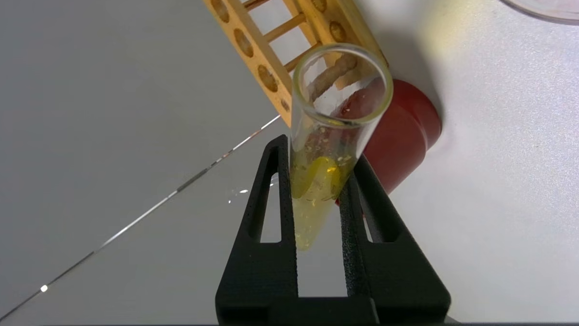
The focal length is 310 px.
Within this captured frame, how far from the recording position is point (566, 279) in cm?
24.5

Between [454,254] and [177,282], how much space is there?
0.351 metres

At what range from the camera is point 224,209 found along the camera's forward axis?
1.417 feet

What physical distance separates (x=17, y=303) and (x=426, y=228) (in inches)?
19.52

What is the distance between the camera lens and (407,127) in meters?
0.235

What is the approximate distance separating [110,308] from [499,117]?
0.471 metres

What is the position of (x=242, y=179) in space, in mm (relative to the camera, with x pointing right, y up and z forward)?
(-66, -23, 436)

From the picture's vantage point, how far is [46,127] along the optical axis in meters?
0.365

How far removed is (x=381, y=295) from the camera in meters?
0.068

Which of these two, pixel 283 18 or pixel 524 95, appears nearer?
pixel 524 95

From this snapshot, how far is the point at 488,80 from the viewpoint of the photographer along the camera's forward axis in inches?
7.54

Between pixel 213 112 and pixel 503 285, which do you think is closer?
pixel 503 285

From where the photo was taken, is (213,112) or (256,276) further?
(213,112)

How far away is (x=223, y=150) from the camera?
0.427 meters

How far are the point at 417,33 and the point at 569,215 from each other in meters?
0.158

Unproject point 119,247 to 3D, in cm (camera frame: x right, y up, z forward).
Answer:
(-22.0, -10.8, 39.7)

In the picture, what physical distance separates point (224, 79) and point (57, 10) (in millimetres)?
208

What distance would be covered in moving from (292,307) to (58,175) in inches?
16.52

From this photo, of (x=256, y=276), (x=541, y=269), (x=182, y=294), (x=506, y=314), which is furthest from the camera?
(x=182, y=294)

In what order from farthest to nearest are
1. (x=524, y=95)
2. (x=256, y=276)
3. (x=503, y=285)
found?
1. (x=503, y=285)
2. (x=524, y=95)
3. (x=256, y=276)

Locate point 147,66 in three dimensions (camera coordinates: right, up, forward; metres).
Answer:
(-0.182, 0.123, 0.392)

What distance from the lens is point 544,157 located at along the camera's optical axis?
0.195 m

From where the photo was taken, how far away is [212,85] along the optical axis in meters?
0.417
